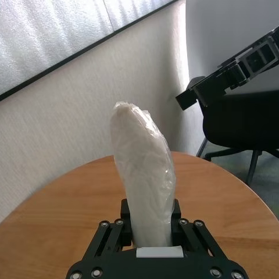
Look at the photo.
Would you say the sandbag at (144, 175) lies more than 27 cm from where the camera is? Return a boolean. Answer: False
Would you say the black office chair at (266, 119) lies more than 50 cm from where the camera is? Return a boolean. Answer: True
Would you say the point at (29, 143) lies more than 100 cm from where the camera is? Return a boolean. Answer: False
